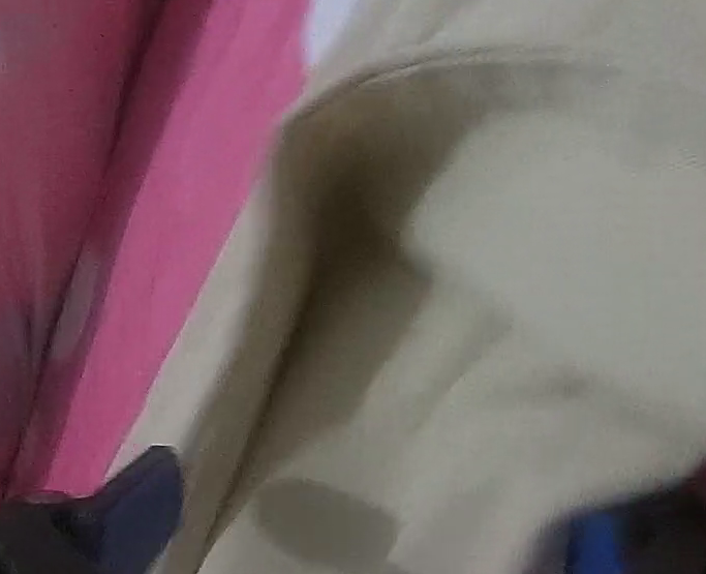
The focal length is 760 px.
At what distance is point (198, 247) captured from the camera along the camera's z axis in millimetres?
345

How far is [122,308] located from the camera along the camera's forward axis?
0.42 metres

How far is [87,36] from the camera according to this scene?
15.36 inches

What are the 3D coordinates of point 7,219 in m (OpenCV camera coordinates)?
(-0.198, -0.038, 0.412)

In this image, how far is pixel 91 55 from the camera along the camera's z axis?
39.9cm

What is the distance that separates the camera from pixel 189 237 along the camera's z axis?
0.36 meters

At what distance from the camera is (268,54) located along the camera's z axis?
1.079ft

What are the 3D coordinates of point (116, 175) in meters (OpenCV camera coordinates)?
(-0.150, -0.070, 0.471)

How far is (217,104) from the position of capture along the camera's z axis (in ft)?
1.20

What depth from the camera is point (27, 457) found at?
0.52m

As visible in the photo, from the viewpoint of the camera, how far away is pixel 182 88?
0.41 metres
